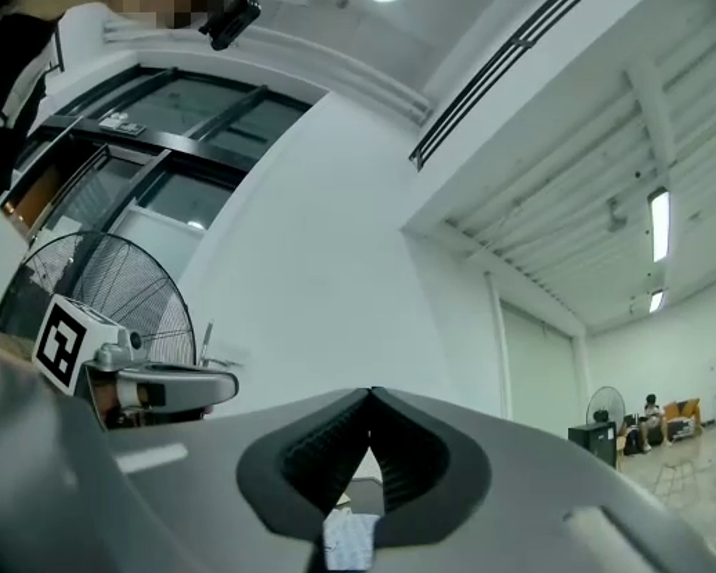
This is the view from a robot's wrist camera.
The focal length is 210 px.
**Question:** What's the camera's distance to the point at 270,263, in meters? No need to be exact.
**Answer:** roughly 1.06 m

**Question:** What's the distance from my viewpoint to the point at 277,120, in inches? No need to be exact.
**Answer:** roughly 86 in

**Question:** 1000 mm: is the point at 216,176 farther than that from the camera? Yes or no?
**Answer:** yes

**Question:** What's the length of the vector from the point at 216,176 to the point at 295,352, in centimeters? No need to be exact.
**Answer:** roughly 162 cm

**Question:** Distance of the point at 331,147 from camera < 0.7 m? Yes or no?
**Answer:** no

